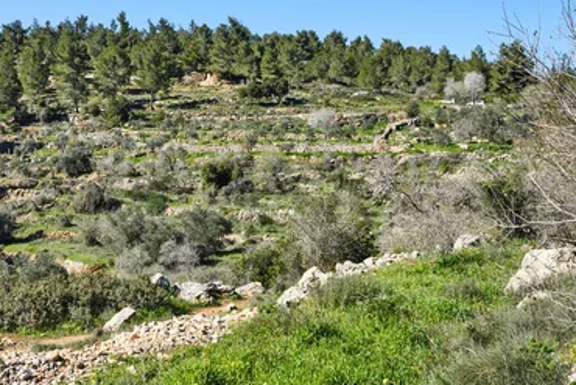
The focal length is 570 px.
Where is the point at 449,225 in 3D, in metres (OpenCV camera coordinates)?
(4.21, 0.85, 15.47)

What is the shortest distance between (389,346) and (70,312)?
7.31 m

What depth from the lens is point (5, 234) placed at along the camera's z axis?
29.0m

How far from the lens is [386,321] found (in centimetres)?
783

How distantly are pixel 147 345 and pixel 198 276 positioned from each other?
30.0 ft

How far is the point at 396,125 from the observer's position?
4590cm

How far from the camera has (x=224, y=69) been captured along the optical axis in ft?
237

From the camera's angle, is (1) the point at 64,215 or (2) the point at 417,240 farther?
(1) the point at 64,215

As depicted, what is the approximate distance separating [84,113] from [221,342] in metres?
52.3

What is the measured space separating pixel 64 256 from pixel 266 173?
45.8 ft

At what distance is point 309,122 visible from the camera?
5079 centimetres

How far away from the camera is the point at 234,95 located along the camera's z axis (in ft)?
209

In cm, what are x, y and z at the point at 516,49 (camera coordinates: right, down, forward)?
(214, -136, 555)

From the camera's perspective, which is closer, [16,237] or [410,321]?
[410,321]

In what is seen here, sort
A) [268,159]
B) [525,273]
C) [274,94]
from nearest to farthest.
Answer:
[525,273] < [268,159] < [274,94]

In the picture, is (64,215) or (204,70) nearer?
(64,215)

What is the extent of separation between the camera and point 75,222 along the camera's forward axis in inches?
1160

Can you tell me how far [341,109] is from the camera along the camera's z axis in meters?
55.8

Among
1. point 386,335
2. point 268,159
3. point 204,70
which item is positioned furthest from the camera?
point 204,70

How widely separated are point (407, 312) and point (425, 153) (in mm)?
28968

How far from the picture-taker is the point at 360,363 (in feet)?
21.2

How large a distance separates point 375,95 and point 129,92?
1134 inches

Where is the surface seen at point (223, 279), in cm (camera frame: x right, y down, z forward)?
(-189, 253, 1666)
